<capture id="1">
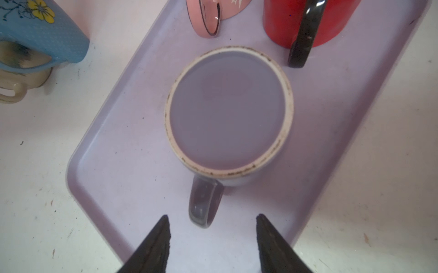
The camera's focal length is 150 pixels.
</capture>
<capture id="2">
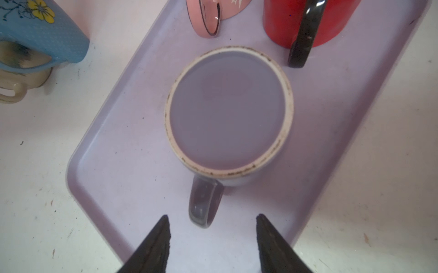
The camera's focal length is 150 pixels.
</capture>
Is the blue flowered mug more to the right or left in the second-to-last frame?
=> left
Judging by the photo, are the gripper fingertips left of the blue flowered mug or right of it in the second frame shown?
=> right
